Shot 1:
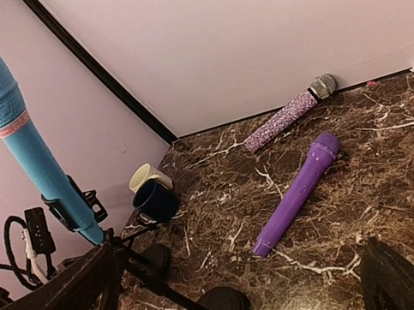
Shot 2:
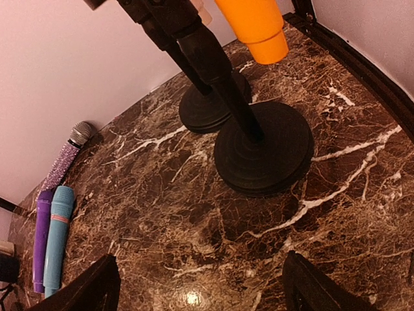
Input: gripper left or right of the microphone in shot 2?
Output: right
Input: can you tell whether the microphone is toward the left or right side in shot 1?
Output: right
